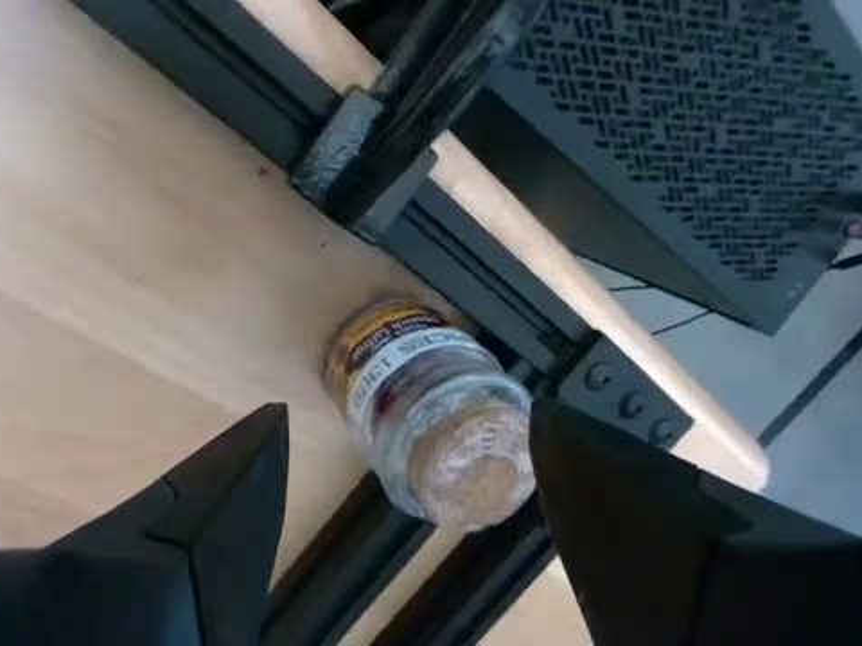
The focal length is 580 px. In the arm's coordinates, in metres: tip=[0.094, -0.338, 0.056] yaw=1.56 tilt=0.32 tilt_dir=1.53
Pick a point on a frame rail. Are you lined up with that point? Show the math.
Frame rail: pixel (309, 108)
Spot straight below the gripper: (316, 313)
Offset right in the picture: about -0.007 m
Offset up in the picture: about 0.055 m
Picture right, in the arm's axes = (cos(yaw), sin(yaw)) = (cos(1.56), sin(1.56)) = (0.011, 1.000)
Picture up, in the arm's axes = (-sin(yaw), cos(yaw)) = (-1.000, 0.011)
Move = offset right * picture right + offset up * picture up = -0.007 * (0.011, 1.000) + 0.055 * (-1.000, 0.011) = (-0.055, -0.006) m
New position = tip + move = (0.094, -0.338) + (-0.055, -0.006) = (0.039, -0.344) m
Length of the move = sqrt((-0.055)^2 + (-0.006)^2) = 0.055 m
Lined up (within 0.02 m)? 0.055 >= 0.02, so no
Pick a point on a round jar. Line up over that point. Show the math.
Round jar: pixel (440, 417)
Spot straight below the gripper: (316, 313)
Offset right in the picture: about 0.015 m
Offset up in the picture: about -0.008 m
Picture right, in the arm's axes = (cos(yaw), sin(yaw)) = (cos(1.56), sin(1.56)) = (0.011, 1.000)
Picture up, in the arm's axes = (-sin(yaw), cos(yaw)) = (-1.000, 0.011)
Move = offset right * picture right + offset up * picture up = 0.015 * (0.011, 1.000) + (-0.008) * (-1.000, 0.011) = (0.008, 0.015) m
New position = tip + move = (0.094, -0.338) + (0.008, 0.015) = (0.102, -0.323) m
Length of the move = sqrt(0.008^2 + 0.015^2) = 0.017 m
Already lined up (within 0.02 m)? 0.017 < 0.02, so yes
